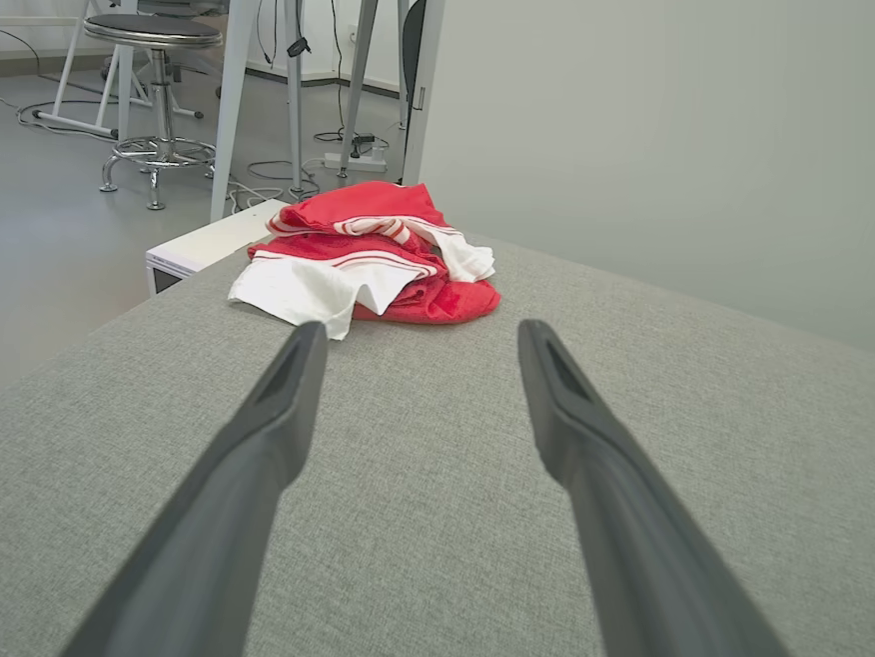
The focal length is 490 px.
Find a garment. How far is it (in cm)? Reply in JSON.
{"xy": [348, 266], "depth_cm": 37.8}
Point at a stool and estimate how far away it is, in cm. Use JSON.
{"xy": [157, 33], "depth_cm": 115.8}
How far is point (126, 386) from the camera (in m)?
0.295
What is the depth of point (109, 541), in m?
0.219
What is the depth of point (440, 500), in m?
0.248
